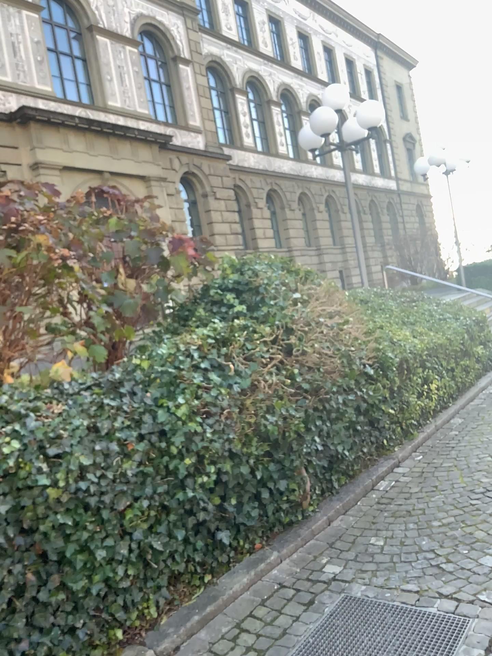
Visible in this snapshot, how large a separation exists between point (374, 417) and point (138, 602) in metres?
2.80

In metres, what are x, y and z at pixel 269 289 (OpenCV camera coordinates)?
(0.20, -0.25, 4.43)

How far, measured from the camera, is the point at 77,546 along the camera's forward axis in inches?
97.4

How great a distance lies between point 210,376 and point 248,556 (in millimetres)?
1095

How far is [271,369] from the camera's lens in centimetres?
389

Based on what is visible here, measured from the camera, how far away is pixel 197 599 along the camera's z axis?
2885 mm

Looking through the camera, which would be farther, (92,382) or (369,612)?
(92,382)

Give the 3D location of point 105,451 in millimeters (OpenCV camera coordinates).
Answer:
(-695, 647, 2734)

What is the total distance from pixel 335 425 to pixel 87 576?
2281 millimetres

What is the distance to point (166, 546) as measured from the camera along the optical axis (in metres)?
2.86

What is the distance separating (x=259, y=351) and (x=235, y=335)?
0.65ft

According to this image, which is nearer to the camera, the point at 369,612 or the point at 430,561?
the point at 369,612

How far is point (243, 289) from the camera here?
14.9 feet

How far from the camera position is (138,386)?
3115 millimetres

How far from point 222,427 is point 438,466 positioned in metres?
2.15

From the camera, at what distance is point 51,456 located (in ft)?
8.27

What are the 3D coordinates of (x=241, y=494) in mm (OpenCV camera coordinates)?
(-24, 1080, 3418)

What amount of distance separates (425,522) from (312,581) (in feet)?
3.19

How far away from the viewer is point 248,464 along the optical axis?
3461mm

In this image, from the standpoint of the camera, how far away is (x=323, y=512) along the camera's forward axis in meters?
3.88
